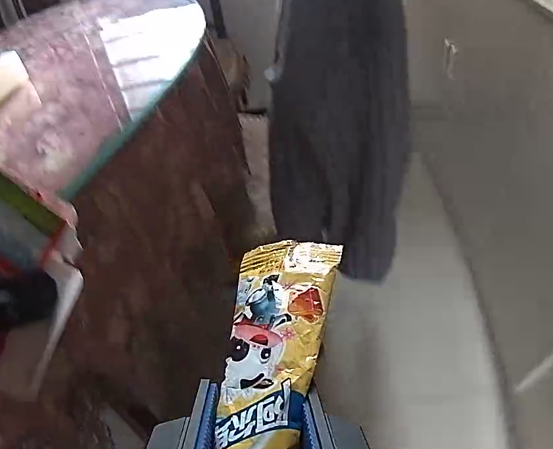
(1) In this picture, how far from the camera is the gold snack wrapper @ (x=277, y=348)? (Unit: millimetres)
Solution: 112 mm
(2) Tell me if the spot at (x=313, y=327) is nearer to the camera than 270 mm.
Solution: Yes
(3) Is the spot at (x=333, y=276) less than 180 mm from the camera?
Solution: Yes
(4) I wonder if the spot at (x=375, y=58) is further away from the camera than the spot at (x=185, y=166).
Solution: No
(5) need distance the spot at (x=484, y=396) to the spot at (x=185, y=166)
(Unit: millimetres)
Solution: 891 mm
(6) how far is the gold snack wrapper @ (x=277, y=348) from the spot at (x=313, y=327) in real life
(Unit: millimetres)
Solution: 12 mm
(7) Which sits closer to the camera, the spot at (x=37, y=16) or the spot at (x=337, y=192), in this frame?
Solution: The spot at (x=337, y=192)
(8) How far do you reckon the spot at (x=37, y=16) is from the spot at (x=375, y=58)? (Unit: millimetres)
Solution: 977 mm
